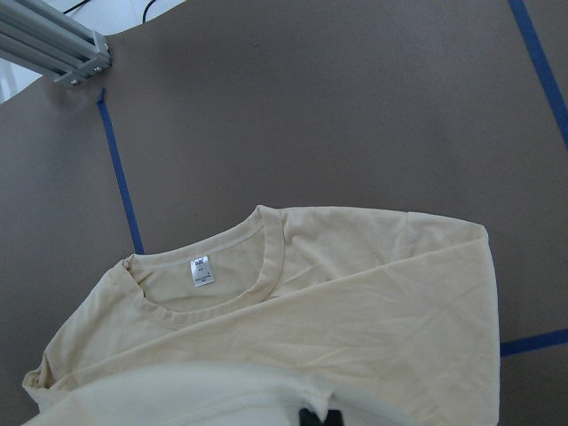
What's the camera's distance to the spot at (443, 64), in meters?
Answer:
About 0.34 meters
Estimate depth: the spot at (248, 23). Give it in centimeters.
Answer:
About 40 centimeters
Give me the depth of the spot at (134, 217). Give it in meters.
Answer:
About 0.43 meters
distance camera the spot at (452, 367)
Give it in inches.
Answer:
About 13 inches
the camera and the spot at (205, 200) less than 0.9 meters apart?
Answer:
Yep
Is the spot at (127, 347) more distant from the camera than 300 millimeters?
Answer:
Yep
